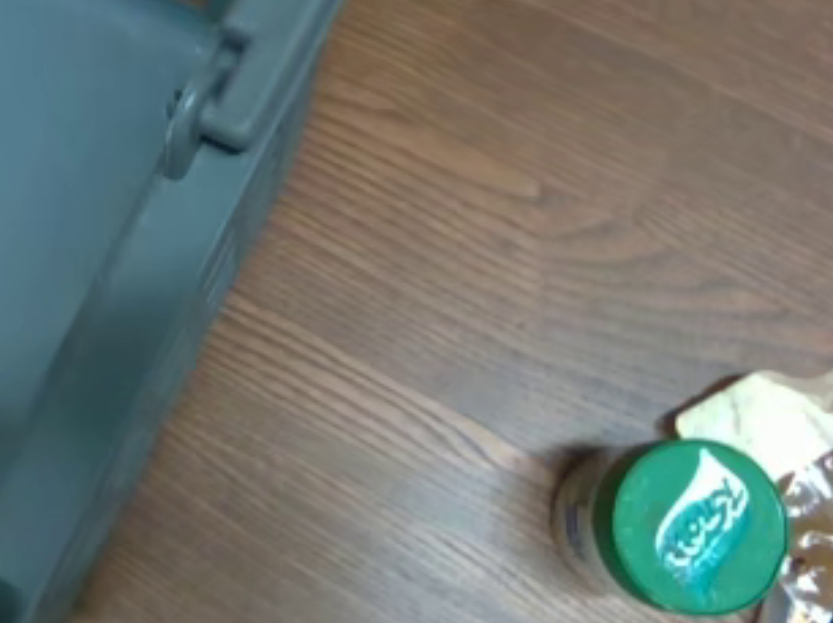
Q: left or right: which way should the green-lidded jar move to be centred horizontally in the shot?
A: left
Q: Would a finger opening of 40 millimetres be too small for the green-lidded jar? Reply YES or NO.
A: YES
